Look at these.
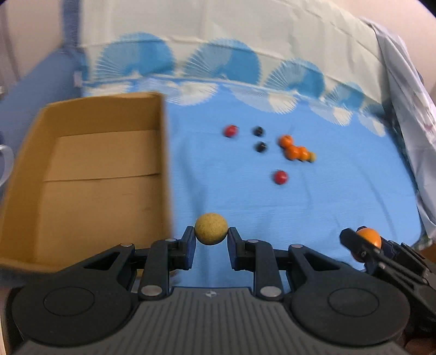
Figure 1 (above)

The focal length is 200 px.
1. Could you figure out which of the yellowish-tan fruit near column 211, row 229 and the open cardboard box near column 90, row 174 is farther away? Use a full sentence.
Seen from the camera, of the yellowish-tan fruit near column 211, row 229 and the open cardboard box near column 90, row 174 the further one is the open cardboard box.
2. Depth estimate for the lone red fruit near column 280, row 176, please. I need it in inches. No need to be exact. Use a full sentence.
The lone red fruit near column 280, row 176 sits 17 inches from the camera.
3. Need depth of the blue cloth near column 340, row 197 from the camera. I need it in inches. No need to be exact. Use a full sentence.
The blue cloth near column 340, row 197 appears at a camera distance of 18 inches.
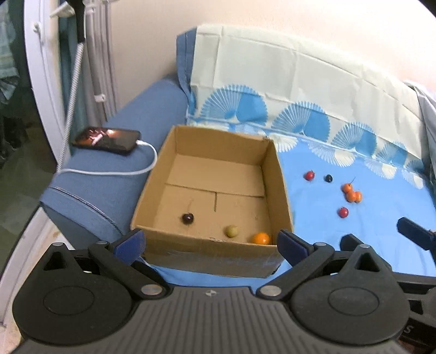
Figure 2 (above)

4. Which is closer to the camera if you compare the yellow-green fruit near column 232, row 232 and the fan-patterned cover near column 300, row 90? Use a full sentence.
In this photo, of the yellow-green fruit near column 232, row 232 and the fan-patterned cover near column 300, row 90, the one closer to the camera is the yellow-green fruit.
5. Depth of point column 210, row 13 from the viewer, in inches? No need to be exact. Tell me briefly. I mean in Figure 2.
The depth of point column 210, row 13 is 26 inches.
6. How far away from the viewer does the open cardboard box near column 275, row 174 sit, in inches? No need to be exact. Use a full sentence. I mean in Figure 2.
The estimated depth of the open cardboard box near column 275, row 174 from the camera is 19 inches.
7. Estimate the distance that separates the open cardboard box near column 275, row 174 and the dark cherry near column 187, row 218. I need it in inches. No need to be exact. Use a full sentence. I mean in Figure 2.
The dark cherry near column 187, row 218 lies at a distance from the open cardboard box near column 275, row 174 of about 9 inches.
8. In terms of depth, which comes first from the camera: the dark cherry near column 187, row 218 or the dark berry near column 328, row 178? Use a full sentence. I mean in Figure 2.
Of the dark cherry near column 187, row 218 and the dark berry near column 328, row 178, the one in front from the camera's view is the dark cherry.
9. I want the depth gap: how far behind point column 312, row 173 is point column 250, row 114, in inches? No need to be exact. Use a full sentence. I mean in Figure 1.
Point column 250, row 114 sits deeper in the scene than point column 312, row 173, by 3 inches.
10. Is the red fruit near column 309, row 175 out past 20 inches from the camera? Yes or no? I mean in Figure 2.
Yes.
